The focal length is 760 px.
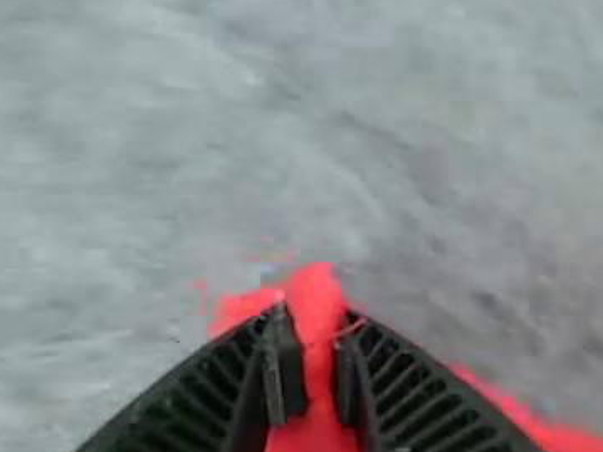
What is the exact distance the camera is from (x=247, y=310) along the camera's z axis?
0.150m

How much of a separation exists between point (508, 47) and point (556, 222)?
35mm

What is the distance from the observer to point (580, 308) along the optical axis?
0.493ft

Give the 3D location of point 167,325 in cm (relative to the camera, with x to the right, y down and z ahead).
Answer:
(-2.6, 1.9, 15.1)

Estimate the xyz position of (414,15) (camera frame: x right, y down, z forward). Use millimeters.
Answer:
(21, -39, 141)

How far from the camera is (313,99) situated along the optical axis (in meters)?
0.144

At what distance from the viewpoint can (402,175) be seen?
0.146 meters

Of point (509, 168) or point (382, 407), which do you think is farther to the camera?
point (509, 168)

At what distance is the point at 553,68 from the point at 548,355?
2.24 inches

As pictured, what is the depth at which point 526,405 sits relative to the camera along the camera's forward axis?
15.4 centimetres

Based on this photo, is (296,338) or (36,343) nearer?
(296,338)

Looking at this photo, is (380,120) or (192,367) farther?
(380,120)

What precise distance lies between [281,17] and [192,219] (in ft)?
0.136

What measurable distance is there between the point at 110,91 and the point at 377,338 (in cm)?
6.7

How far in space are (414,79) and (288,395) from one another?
63mm

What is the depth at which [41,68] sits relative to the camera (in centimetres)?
14.3

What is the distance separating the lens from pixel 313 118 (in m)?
0.144

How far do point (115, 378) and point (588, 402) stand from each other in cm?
9.5

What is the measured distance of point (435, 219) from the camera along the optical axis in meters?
0.148

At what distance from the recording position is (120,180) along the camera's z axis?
146 mm

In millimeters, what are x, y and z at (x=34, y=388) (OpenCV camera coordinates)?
(-51, 31, 153)
